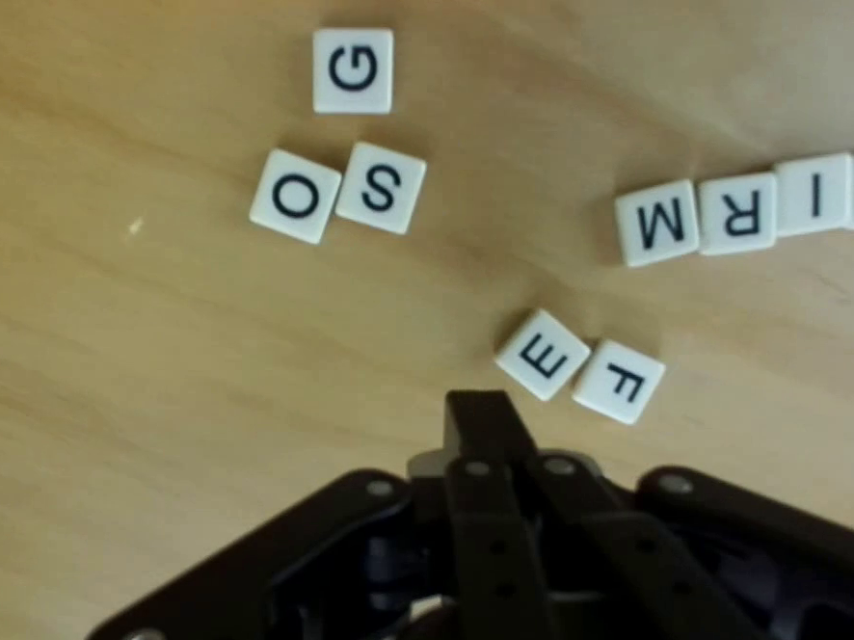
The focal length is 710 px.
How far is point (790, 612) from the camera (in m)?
0.105
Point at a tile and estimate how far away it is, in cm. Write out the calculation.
Position in the image: (352, 59)
Edges: (313, 70), (392, 70)
Span in the image = 392 − 313 = 79 px
Actual span ≈ 1.9 cm
Distance from the camera = focal length × actual span ÷ span in the image = 710 × 1.9 ÷ 79 = 17.1 cm
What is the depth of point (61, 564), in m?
0.207
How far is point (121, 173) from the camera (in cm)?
17.8
